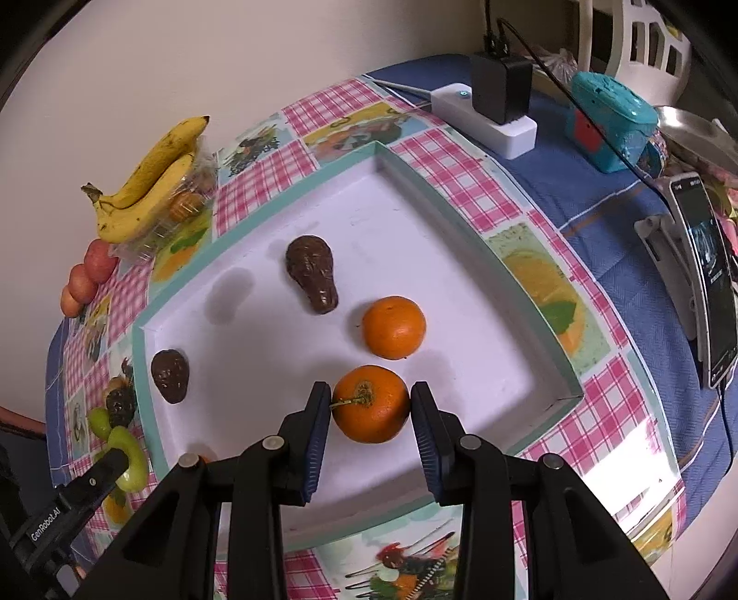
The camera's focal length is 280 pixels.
Q: Tell me the distance from the viewpoint to the spot at pixel (274, 133). Use a full sentence.
A: Measured from the camera, the spot at pixel (274, 133) is 32.3 cm away.
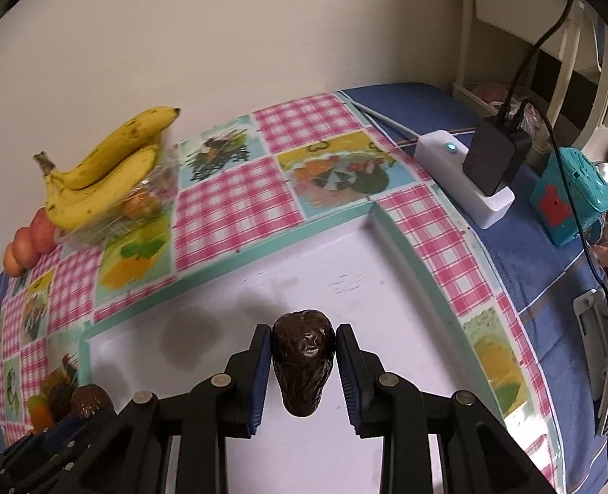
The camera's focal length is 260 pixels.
Q: Tell me the distance from the viewpoint to the spot at pixel (312, 332). Use a full sentence.
A: Measured from the camera, the spot at pixel (312, 332) is 10.4 cm away.
